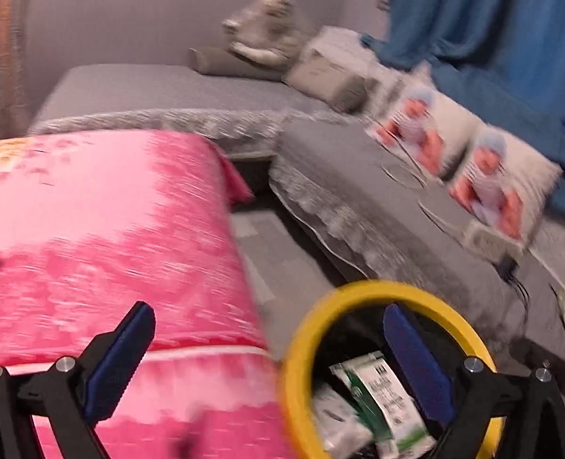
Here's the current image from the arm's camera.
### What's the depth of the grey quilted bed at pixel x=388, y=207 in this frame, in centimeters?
From where the picture was taken, the grey quilted bed at pixel x=388, y=207 is about 75.4 cm away.

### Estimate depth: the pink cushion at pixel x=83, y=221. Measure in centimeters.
The depth of the pink cushion at pixel x=83, y=221 is 24.0 cm.

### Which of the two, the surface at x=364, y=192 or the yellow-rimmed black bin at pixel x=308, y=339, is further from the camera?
Between the surface at x=364, y=192 and the yellow-rimmed black bin at pixel x=308, y=339, the greater distance from the camera belongs to the surface at x=364, y=192.

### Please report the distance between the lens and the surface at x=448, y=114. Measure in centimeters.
The surface at x=448, y=114 has a depth from the camera of 99.3 cm.

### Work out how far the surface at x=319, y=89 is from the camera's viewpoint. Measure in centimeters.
In camera coordinates, the surface at x=319, y=89 has a depth of 143.4 cm.

